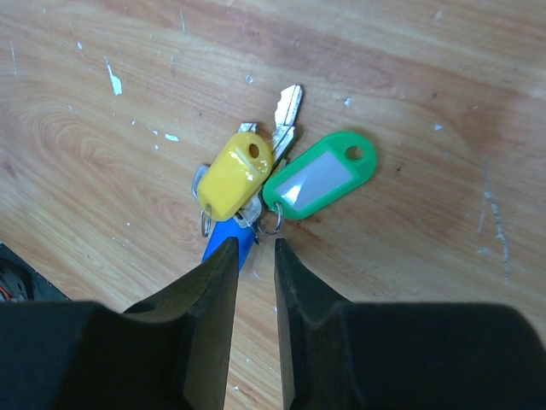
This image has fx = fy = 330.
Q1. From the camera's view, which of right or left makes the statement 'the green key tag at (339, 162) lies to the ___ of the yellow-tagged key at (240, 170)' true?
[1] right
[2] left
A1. [1]

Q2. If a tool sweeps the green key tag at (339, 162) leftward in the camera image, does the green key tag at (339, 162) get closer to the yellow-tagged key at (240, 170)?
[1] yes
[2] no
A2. [1]

